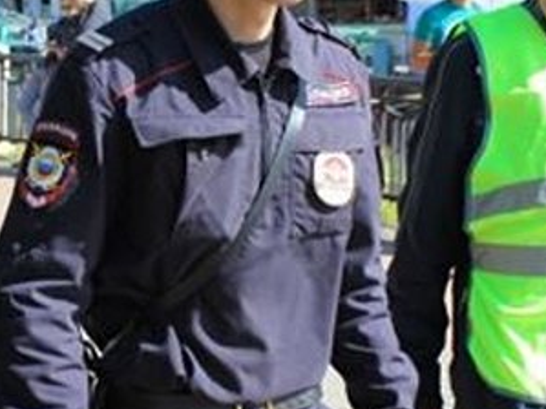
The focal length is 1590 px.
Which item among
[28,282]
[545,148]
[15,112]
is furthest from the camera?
[15,112]

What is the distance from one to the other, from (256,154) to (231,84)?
0.13 meters

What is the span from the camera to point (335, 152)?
2888 mm

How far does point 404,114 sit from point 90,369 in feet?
31.9

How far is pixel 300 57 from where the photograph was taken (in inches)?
114

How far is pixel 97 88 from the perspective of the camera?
268 centimetres

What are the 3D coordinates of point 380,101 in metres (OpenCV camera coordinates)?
(0.83, -0.81, 12.53)

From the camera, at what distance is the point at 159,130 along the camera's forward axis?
268cm

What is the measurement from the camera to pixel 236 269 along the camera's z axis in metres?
2.73

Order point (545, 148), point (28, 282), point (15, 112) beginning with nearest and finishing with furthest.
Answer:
point (28, 282)
point (545, 148)
point (15, 112)

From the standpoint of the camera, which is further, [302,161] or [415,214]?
[415,214]

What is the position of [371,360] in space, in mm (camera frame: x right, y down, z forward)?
(185, 297, 3076)

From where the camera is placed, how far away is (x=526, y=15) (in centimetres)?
338

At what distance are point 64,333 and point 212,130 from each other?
1.40ft

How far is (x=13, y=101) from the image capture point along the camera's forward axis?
57.4 ft

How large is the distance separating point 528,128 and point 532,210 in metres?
0.16

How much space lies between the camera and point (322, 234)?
9.40 feet

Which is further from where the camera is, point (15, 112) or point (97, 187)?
point (15, 112)

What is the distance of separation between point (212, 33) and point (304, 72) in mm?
190

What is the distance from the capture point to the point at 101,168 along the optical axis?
2.67 m

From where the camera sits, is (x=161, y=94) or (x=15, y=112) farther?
(x=15, y=112)

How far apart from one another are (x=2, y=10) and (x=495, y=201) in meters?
50.6

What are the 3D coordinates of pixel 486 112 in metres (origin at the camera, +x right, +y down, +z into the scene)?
(0.43, -0.19, 3.31)
